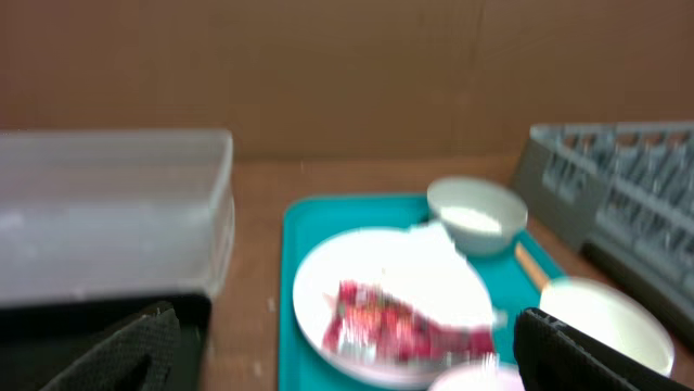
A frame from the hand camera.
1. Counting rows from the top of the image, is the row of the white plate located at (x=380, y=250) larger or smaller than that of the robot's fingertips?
smaller
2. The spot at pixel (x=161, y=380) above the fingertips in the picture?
no
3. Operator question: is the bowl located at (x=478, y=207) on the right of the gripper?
yes
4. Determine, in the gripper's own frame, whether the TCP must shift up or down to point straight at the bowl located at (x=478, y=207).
down
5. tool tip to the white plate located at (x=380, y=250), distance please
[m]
0.313 metres
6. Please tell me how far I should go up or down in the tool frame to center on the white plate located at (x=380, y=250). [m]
down 0.161 metres
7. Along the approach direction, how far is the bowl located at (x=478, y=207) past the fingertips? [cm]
34.6 centimetres
